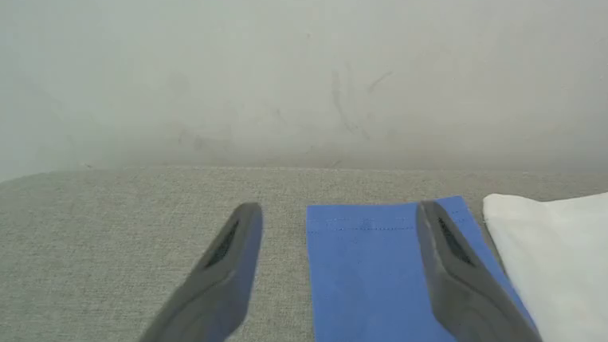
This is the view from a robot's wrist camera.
point (120,140) or point (590,313) farther away: Point (120,140).
depth at point (170,283): 0.22 m.
point (226,207) depth from viewpoint: 0.26 m.
point (590,313) / point (26,76) distance: 0.49 m.
distance between point (120,140) and point (327,226): 0.31 m.
3D dist point (508,32) to point (170,283): 0.32 m.
depth margin point (26,76) over point (327,226): 0.16 m.
viewer distance to point (508,32): 0.31 m.
